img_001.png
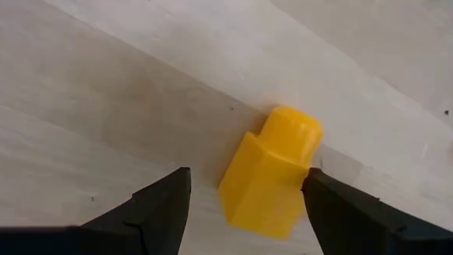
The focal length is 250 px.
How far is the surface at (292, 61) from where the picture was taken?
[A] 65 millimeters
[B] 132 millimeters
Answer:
[B] 132 millimeters
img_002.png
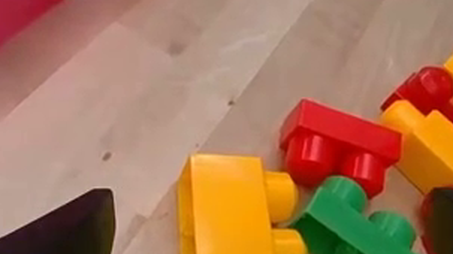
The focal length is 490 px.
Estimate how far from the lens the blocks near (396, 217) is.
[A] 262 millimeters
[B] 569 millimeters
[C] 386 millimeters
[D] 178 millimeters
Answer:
[A] 262 millimeters
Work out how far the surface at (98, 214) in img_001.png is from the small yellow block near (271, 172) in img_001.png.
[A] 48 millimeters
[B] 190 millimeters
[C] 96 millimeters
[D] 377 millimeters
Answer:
[C] 96 millimeters
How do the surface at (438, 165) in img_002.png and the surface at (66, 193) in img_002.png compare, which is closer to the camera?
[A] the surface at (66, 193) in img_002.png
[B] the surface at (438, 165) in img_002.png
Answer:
[A] the surface at (66, 193) in img_002.png
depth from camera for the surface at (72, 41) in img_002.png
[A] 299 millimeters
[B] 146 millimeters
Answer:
[A] 299 millimeters
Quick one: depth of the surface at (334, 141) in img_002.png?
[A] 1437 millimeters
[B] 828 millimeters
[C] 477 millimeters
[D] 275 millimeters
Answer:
[D] 275 millimeters
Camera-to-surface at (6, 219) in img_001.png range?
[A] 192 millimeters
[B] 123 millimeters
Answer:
[B] 123 millimeters
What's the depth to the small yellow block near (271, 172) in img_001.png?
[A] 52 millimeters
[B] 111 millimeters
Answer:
[B] 111 millimeters
